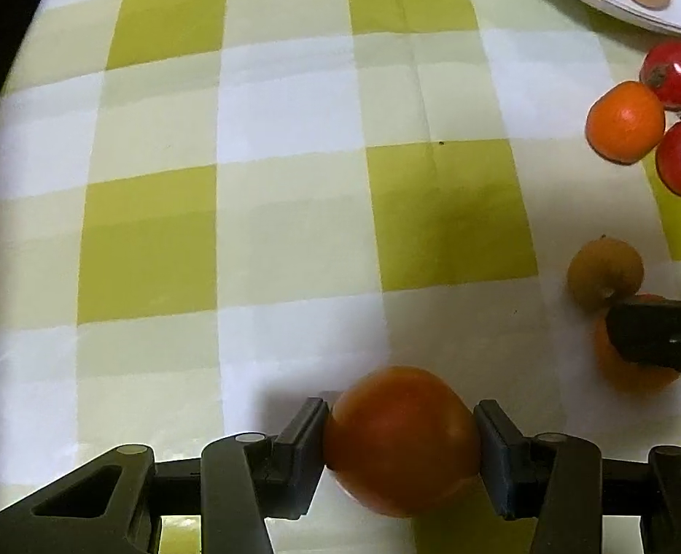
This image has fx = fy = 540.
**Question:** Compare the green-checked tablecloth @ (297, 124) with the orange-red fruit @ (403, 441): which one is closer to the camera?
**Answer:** the orange-red fruit

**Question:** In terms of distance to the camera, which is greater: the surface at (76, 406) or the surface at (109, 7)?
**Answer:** the surface at (109, 7)

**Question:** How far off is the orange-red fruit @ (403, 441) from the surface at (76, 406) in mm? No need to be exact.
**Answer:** 119 mm

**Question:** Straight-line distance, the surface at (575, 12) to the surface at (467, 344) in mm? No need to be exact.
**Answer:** 166 mm

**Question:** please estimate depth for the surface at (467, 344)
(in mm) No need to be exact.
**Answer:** 173 mm

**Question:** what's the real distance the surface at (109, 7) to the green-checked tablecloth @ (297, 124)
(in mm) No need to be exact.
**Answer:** 128 mm

